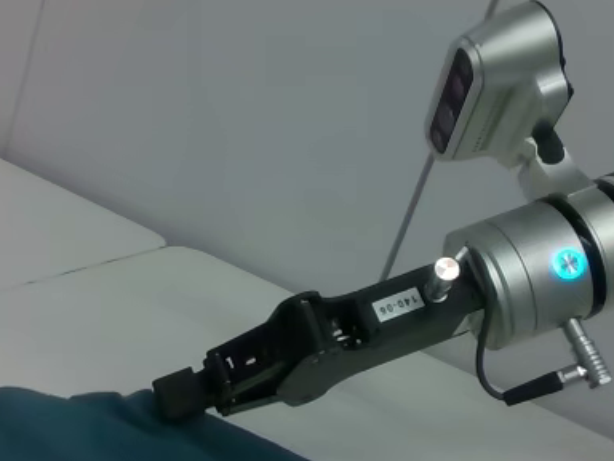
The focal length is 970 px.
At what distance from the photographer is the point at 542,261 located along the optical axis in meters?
0.46

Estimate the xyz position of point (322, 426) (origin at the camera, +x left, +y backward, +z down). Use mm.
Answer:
(-10, -603, 122)

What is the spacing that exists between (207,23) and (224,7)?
0.02 meters

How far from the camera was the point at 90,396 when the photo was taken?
1.645 ft

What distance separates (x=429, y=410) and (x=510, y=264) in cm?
26.4

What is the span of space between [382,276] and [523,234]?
1.216ft

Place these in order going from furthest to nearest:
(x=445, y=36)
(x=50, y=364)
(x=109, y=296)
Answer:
(x=445, y=36) → (x=109, y=296) → (x=50, y=364)

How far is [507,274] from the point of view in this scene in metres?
0.46

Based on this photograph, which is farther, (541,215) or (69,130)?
(69,130)

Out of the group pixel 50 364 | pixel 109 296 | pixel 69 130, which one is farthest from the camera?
pixel 69 130

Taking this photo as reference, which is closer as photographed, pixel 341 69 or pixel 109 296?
pixel 109 296

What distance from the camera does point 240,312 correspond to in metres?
0.75

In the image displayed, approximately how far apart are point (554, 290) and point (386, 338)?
8.0 cm

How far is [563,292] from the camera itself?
460mm

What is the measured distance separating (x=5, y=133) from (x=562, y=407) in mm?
566

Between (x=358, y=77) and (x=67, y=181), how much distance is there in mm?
300

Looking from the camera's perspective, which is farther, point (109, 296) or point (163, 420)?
point (109, 296)

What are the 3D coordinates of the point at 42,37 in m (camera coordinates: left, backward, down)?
(0.246, -0.906, -0.180)

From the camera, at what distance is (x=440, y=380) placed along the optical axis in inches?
30.24

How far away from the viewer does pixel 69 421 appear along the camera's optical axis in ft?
1.52

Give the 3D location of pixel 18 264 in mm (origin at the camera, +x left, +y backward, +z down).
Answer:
(205, -680, 24)

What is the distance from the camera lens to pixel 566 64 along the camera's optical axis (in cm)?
76.3

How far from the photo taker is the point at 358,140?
2.700 feet
